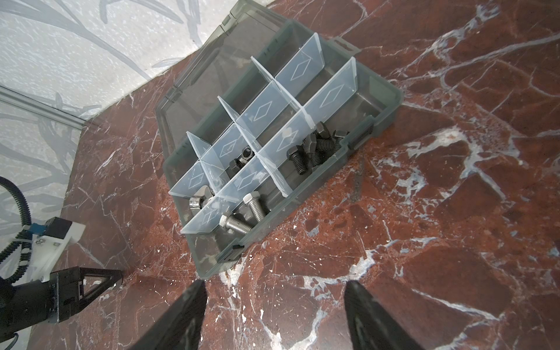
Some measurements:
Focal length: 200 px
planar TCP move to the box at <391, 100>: right by 12.8 centimeters, then up by 6.1 centimeters
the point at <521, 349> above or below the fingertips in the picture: below
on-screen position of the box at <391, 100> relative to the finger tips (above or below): above
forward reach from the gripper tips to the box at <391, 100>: 15.7 centimeters
